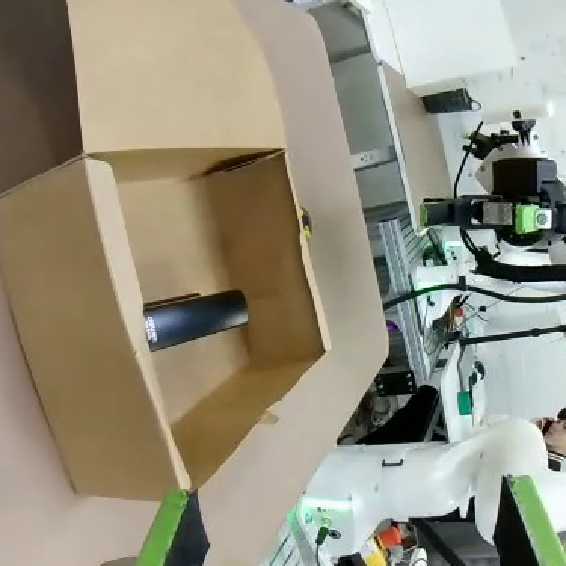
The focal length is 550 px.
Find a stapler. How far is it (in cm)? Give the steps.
Position in the image: (196, 319)
Endpoints: (191, 294), (200, 338)
Size in pixels = √((200 − 191)² + (338 − 294)²) = 45 px
Real size ≈ 3.1 cm
Depth = focal length × real size / size in pixels = 550 × 3.1 / 45 = 37.9 cm
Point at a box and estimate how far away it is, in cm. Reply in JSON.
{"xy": [115, 382], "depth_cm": 26.3}
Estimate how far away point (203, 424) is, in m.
0.380
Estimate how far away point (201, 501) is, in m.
0.419
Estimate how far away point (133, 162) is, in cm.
31.3
